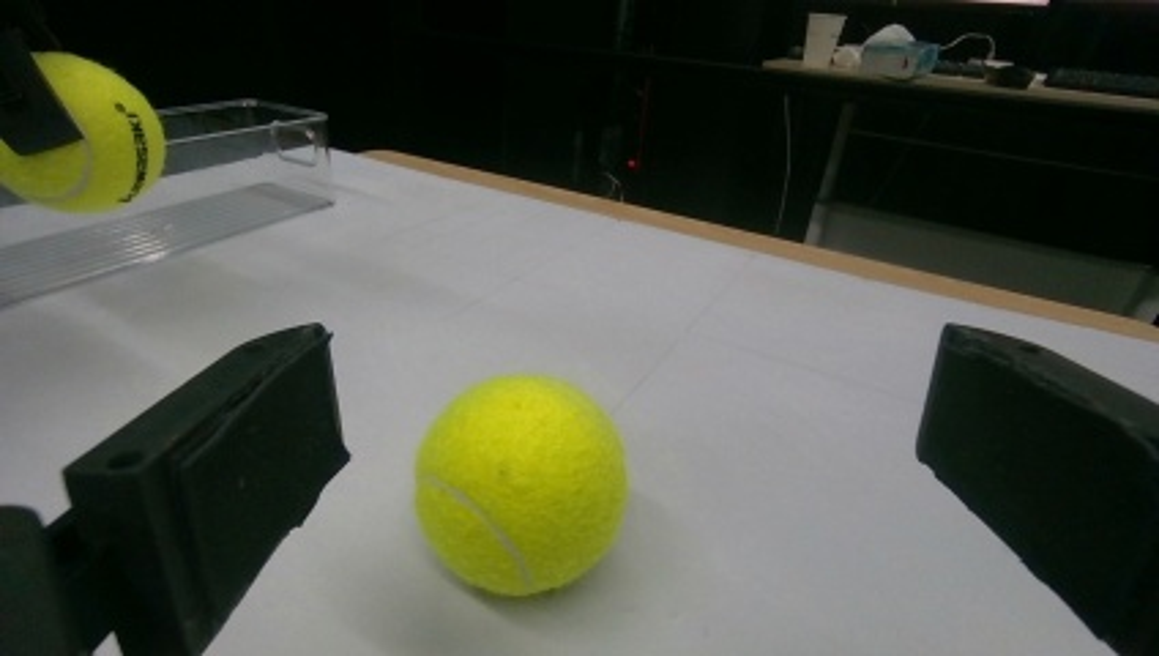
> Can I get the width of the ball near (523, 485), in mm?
About 61 millimeters.
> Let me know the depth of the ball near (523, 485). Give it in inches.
About 6.2 inches.
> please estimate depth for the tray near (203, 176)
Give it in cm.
About 39.1 centimeters.
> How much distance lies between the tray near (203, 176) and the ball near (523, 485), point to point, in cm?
About 36.0 centimeters.
